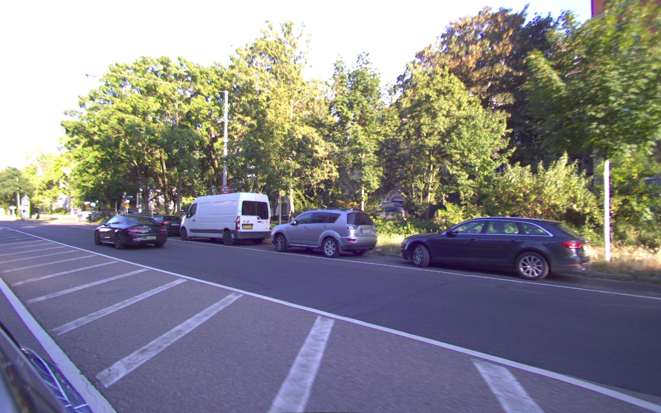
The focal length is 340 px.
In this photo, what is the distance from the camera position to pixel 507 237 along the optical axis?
329 inches

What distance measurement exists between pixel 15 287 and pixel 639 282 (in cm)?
1375

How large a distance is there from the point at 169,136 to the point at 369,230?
16.6 m

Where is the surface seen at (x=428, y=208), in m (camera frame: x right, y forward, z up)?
(6.17, 20.52, -0.15)

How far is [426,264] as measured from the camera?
957 cm

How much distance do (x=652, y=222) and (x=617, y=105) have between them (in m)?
6.17

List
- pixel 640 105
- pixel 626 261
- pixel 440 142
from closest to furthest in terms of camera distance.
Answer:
pixel 640 105
pixel 626 261
pixel 440 142

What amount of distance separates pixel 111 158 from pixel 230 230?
20861 millimetres

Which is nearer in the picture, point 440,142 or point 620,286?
point 620,286

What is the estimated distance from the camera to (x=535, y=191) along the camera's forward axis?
13084 mm

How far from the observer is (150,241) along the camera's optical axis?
12.8m

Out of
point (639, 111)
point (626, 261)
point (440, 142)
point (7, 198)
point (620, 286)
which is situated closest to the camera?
point (620, 286)

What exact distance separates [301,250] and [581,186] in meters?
10.9

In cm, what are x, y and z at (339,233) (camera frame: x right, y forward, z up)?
(47, 1152, -93)

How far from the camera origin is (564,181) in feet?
42.1

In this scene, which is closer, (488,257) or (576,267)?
(576,267)

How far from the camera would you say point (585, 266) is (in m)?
7.33

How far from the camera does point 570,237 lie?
25.0 ft

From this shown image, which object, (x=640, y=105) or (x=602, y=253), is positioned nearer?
(x=640, y=105)

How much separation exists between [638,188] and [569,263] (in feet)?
27.4

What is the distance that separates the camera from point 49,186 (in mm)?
65033

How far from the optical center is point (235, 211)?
15.8 m

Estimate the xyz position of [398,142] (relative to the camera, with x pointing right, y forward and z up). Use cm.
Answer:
(390, 1831, 327)
